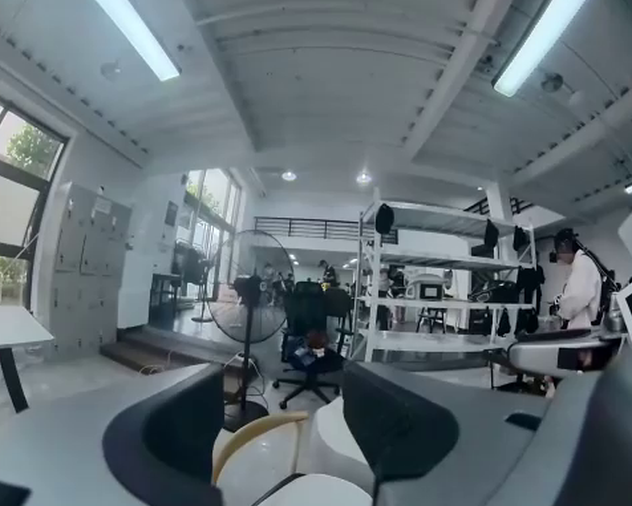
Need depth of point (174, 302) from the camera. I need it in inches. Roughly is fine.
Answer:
~128 inches
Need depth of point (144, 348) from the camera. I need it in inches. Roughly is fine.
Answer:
~75 inches
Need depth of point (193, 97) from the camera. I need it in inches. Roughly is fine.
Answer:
~68 inches
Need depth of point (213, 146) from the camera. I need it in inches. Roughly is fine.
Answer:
~105 inches
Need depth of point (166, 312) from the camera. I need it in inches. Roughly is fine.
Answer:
~118 inches
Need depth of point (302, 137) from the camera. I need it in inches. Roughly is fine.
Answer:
~101 inches
